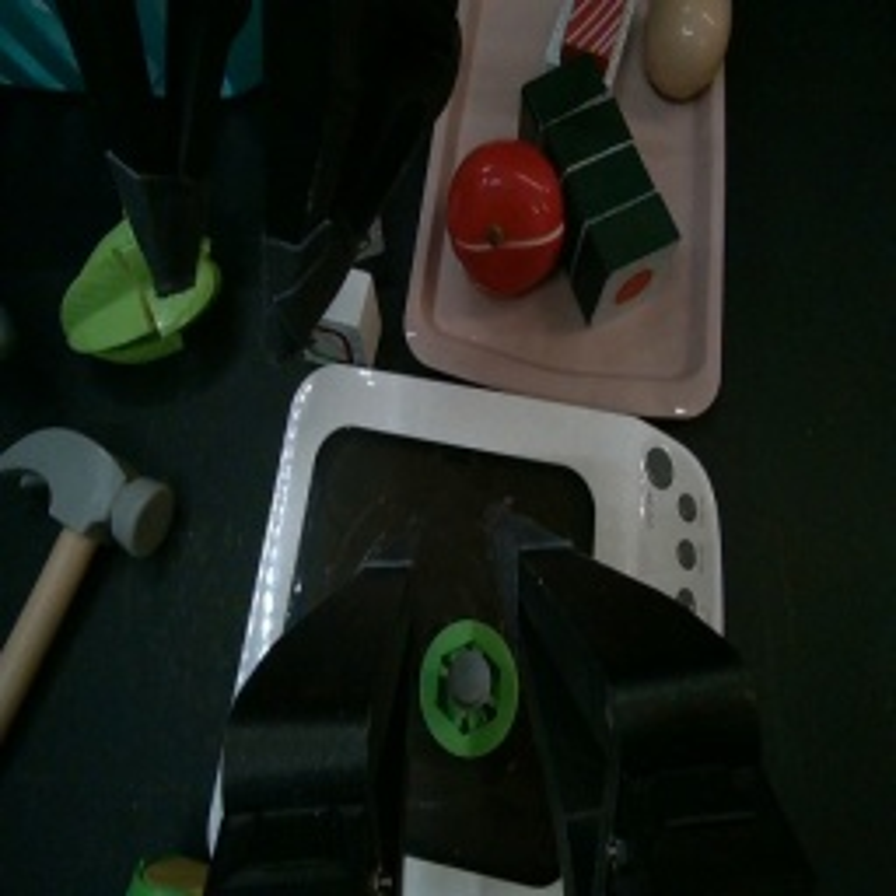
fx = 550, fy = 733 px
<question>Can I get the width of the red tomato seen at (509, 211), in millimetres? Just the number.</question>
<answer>53</answer>
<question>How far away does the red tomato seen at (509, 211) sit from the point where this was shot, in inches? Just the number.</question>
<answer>9.4</answer>
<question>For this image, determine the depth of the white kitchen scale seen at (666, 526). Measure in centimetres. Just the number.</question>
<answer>21.8</answer>
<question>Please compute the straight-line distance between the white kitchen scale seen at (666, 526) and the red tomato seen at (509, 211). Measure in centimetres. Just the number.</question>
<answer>12.0</answer>
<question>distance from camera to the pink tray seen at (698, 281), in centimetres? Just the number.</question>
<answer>27.1</answer>
